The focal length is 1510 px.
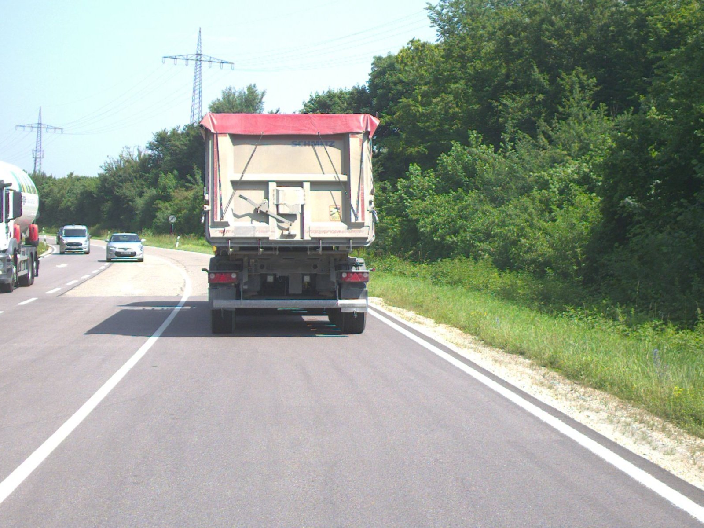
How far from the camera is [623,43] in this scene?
6175 cm

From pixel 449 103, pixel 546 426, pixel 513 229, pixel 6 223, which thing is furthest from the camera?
pixel 449 103

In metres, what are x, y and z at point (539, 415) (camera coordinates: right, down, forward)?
(1.61, 1.29, 12.97)

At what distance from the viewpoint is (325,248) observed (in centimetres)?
2195

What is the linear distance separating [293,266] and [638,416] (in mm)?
9653

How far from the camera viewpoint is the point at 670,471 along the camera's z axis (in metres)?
10.1

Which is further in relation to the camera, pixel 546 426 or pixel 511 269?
pixel 511 269

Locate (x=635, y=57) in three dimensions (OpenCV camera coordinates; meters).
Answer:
(11.50, -8.30, 61.25)

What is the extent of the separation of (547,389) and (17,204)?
1060 inches

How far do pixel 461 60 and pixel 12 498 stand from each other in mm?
59995

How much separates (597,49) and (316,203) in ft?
139

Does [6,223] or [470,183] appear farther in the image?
[470,183]

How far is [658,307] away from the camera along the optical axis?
98.6 ft

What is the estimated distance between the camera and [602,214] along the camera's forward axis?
37.2 metres

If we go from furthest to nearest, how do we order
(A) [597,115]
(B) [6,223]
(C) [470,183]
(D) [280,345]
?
(C) [470,183] → (A) [597,115] → (B) [6,223] → (D) [280,345]

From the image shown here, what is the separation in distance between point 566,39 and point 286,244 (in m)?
42.2

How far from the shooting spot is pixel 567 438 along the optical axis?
11.6 m

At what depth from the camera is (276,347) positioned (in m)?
20.4

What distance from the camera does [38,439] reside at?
1111cm

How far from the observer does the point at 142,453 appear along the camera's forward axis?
34.6 ft

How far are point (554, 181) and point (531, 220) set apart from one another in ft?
7.11

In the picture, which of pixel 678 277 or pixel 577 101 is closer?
pixel 678 277

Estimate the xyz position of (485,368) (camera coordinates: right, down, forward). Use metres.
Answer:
(1.57, 1.22, 17.76)
